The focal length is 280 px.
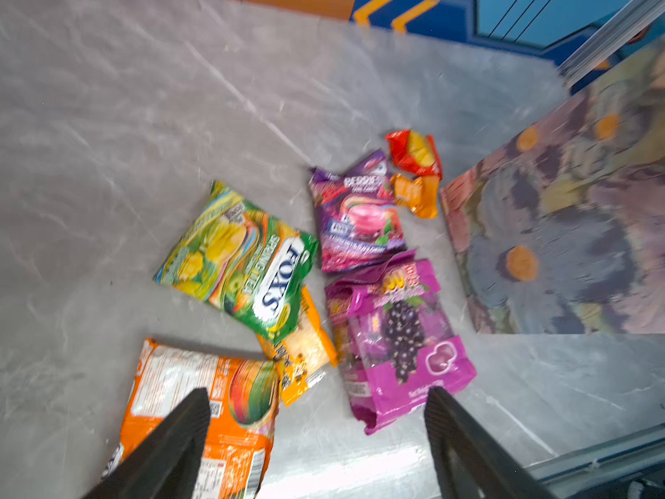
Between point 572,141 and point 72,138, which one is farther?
point 72,138

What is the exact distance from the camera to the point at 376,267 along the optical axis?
36.7 cm

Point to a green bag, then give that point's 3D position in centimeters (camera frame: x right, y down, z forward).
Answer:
[240,263], at (-10.4, 1.4, 30.8)

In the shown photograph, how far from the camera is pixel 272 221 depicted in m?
0.341

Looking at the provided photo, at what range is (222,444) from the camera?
25.0cm

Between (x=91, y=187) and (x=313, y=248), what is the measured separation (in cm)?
27.0

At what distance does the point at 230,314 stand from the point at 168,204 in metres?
0.152

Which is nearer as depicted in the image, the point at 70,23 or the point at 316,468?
the point at 316,468

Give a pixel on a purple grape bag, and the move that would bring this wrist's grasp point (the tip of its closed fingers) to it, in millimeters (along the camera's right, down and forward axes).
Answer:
[400,342], offset (78, 44, 214)

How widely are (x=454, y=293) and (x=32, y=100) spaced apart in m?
0.602

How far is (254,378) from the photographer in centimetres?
28.2

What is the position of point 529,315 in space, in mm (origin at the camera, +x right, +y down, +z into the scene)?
(218, 68, 323)

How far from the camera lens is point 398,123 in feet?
1.603

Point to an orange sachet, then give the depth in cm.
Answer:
[415, 194], 43.1 cm

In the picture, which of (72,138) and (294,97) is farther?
(294,97)

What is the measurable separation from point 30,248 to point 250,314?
24.0cm

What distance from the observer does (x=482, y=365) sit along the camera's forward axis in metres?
0.396

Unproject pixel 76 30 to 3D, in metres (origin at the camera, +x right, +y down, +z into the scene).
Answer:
(-0.356, -0.284, 0.364)

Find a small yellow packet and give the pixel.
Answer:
(304, 350)

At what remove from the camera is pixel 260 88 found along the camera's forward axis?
1.394 ft

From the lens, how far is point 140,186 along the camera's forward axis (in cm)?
33.0

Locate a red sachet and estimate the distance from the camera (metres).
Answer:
[412,150], 0.436 metres
